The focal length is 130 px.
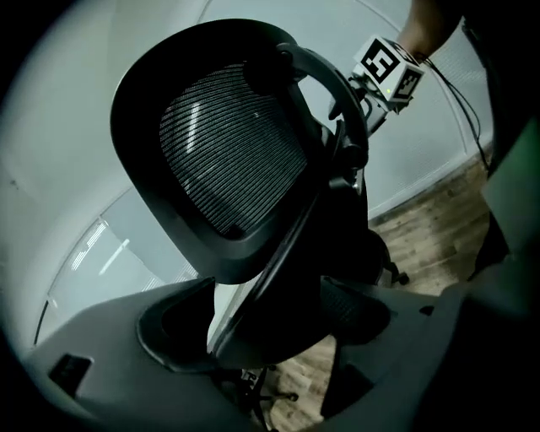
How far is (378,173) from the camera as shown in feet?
2.707

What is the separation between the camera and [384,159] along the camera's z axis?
741 mm

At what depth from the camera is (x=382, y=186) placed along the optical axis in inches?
34.27

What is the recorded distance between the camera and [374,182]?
2.906 ft

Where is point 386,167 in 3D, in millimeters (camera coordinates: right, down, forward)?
(913, -385, 769)

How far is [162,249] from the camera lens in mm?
1112

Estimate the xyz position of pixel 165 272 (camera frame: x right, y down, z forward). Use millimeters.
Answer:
(-1091, 585, 1042)

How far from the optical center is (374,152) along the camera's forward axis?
747 mm

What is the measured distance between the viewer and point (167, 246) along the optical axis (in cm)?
115.5

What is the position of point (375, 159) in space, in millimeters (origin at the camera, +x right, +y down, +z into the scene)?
(812, -435, 773)

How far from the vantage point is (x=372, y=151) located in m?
0.748

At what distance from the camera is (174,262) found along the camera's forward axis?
113.3 centimetres
